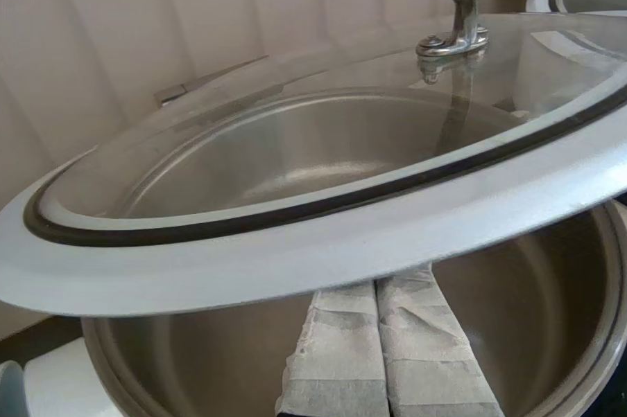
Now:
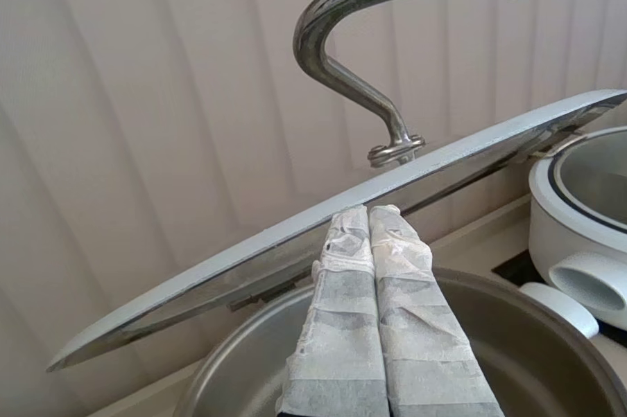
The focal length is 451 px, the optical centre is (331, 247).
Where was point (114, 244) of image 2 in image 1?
[25, 46]
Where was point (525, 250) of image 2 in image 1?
[510, 99]
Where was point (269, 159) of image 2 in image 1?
out of view
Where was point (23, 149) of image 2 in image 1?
out of view
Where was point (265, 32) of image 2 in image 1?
out of view
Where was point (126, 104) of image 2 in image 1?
out of view
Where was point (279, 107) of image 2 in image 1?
out of view
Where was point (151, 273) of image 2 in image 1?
[79, 90]
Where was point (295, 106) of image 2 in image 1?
out of view
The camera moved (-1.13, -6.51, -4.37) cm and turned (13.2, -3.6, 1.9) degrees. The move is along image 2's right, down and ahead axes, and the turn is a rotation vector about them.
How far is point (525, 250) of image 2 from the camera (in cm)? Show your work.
Same point in image 1: (510, 99)
Lens distortion: small
Corrected for the turn = (510, 99) rotated by (-13.2, 3.6, -1.9) degrees = (531, 199)
Parallax in y = 199 - 250 = -51 px
Pixels from centre = 199 - 247 = -48 px
Depth = (focal length · move down - pixels from centre · move ahead) / parallax = (451 · (-6.51) - (-48) · (-4.37)) / (-51) = (-2936.01 - 209.76) / (-51) = -3145.77 / (-51) = 61.7 cm
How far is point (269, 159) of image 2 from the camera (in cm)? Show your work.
Same point in image 1: out of view, so can't triangulate
Estimated depth ≈ 49.8 cm
